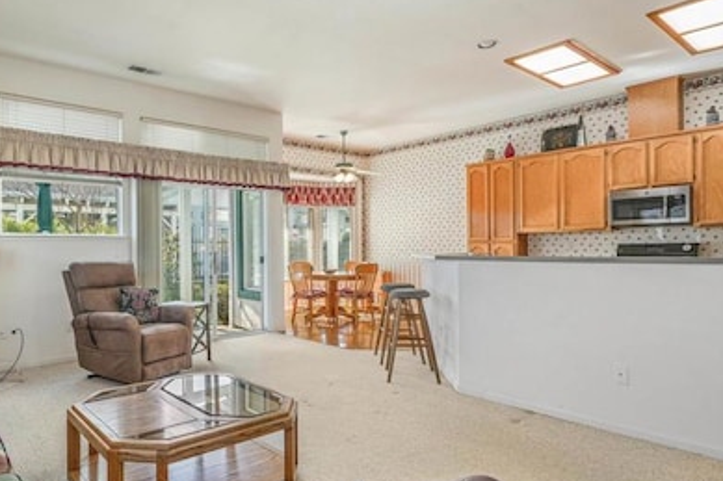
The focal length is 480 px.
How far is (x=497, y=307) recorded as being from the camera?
3.70 metres

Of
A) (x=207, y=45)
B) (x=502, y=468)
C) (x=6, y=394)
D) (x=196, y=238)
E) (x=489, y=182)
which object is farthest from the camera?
(x=489, y=182)

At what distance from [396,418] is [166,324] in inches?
83.2

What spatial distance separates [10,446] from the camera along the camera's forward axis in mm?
2323

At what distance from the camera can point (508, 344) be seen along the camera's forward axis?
3632 millimetres

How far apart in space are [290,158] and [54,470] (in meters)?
5.93

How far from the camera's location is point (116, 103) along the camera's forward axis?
4.56 metres

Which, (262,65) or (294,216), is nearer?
(262,65)

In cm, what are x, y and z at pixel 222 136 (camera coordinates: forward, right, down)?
(556, -172, -125)

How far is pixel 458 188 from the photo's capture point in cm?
736

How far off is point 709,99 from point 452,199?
118 inches

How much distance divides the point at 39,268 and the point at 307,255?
4.49m

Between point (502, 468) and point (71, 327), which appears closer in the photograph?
point (502, 468)

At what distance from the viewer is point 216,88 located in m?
5.03

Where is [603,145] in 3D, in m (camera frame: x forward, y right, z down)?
(5.70, 2.52, -1.01)

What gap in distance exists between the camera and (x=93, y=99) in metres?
4.39

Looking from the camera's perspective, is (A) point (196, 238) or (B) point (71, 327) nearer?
(B) point (71, 327)

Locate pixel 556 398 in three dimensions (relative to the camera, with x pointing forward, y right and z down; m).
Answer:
(3.39, 1.24, 1.05)

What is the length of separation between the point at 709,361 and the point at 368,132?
206 inches

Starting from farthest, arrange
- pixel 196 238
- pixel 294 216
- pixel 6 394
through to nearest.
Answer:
1. pixel 294 216
2. pixel 196 238
3. pixel 6 394

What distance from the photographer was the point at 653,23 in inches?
161

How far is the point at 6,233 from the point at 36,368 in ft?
4.18

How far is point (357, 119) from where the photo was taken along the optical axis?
258 inches
